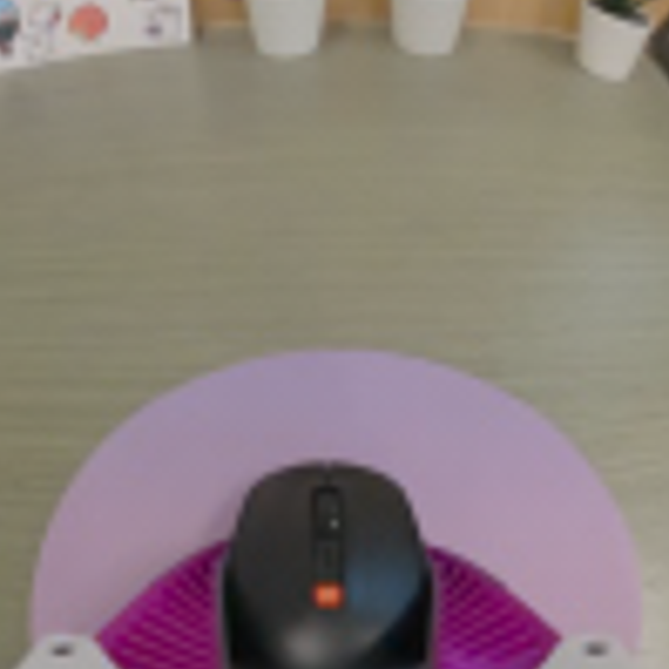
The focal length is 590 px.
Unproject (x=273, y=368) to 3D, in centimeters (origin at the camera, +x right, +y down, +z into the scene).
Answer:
(-2.5, 1.4, 24.6)

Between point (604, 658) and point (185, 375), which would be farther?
point (185, 375)

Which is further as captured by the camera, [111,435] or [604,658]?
[111,435]

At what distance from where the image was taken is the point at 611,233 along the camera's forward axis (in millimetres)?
302

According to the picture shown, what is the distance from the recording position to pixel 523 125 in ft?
1.17

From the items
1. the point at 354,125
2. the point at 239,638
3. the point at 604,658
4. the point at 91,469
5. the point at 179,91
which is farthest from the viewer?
the point at 179,91

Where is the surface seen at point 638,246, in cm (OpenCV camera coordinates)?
(16.9, -4.8, 29.6)

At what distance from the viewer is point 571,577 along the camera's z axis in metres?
0.20

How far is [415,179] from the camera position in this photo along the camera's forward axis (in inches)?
12.65

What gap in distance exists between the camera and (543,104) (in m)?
0.37

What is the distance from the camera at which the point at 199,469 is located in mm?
220

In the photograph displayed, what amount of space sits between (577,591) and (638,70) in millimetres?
419

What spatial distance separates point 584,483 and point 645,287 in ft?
0.40

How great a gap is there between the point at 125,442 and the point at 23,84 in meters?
0.34

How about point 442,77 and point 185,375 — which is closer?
point 185,375

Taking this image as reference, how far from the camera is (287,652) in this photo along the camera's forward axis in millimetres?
114

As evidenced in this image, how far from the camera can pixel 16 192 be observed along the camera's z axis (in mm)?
320

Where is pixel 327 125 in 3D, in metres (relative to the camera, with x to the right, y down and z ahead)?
(-0.004, -0.129, 0.350)

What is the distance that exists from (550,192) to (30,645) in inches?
13.44

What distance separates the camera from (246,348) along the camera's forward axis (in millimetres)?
257

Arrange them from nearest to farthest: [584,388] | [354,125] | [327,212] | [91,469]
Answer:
[91,469] → [584,388] → [327,212] → [354,125]

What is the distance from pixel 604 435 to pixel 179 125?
0.30m

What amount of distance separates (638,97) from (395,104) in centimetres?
20.0
